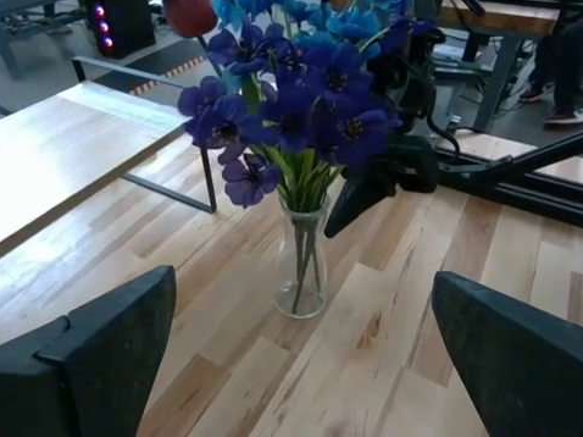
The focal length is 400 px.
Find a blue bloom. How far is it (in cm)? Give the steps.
Position in the image: (253, 180)
Edge pixels: (244, 162), (262, 198)
Span in the image = sqrt((262 - 244)**2 + (198 - 162)**2) = 40 px
Actual span ~ 3.0 cm
Depth = focal length * actual span / span in the image = 400 * 3.0 / 40 = 30.0 cm
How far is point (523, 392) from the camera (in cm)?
7.5
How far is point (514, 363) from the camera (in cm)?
7.8
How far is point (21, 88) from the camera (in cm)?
294.4
